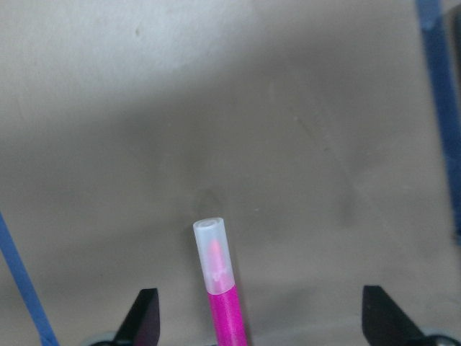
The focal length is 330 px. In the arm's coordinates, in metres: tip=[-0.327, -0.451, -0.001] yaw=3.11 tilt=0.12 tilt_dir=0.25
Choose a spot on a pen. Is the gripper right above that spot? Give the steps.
Pen: pixel (209, 230)
Where the gripper would land: (259, 278)
Error right in the picture ≈ -0.024 m
Error up in the picture ≈ 0.029 m
Picture right, in the arm's axes = (cos(yaw), sin(yaw)) = (cos(3.11), sin(3.11)) = (-1.000, 0.032)
Picture up, in the arm's axes = (-sin(yaw), cos(yaw)) = (-0.032, -1.000)
Move = error right · picture right + error up · picture up = -0.024 · (-1.000, 0.032) + 0.029 · (-0.032, -1.000) = (0.023, -0.030) m
New position = tip + move = (-0.327, -0.451) + (0.023, -0.030) = (-0.304, -0.481) m
Length of the move = √(0.023² + (-0.030)²) = 0.038 m
Lined up (within 0.02 m)? 0.038 ≥ 0.02, so no
